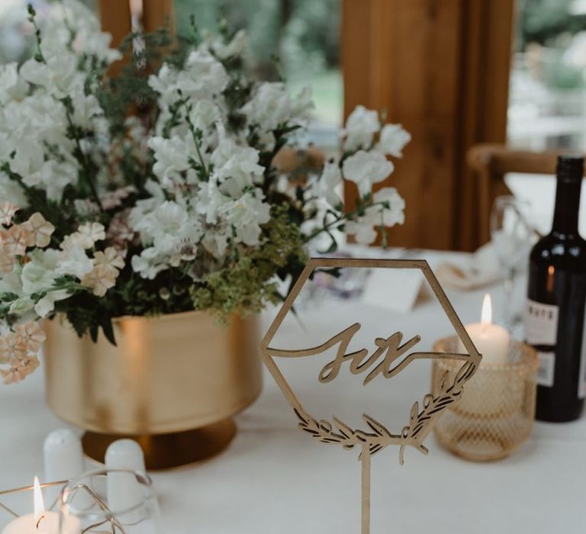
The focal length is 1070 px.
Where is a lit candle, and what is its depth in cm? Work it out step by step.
Pixel: (488, 336)
Edges: (484, 295), (495, 362)
Size in the image = √((495 - 484)² + (362 - 295)²) = 68 px
Physical size ≈ 6.8 cm
Depth = focal length × physical size / size in the image = 1070 × 6.8 / 68 = 107.0 cm
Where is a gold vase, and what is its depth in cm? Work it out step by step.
Pixel: (156, 383)
Edges: (46, 386), (261, 381)
Size in the image = √((261 - 46)² + (386 - 381)²) = 215 px
Physical size ≈ 20.6 cm
Depth = focal length × physical size / size in the image = 1070 × 20.6 / 215 = 102.5 cm
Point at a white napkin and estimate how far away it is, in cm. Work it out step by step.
Pixel: (471, 270)
Edges: (438, 279), (498, 262)
Size in the image = √((498 - 438)² + (279 - 262)²) = 62 px
Physical size ≈ 9.3 cm
Depth = focal length × physical size / size in the image = 1070 × 9.3 / 62 = 160.5 cm
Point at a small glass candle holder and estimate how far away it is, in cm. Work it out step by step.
Pixel: (488, 403)
Edges: (467, 458), (513, 341)
Size in the image = √((513 - 467)² + (458 - 341)²) = 126 px
Physical size ≈ 12.4 cm
Depth = focal length × physical size / size in the image = 1070 × 12.4 / 126 = 105.3 cm
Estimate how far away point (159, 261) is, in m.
0.978
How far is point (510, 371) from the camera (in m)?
1.045
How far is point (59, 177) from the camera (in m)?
1.057
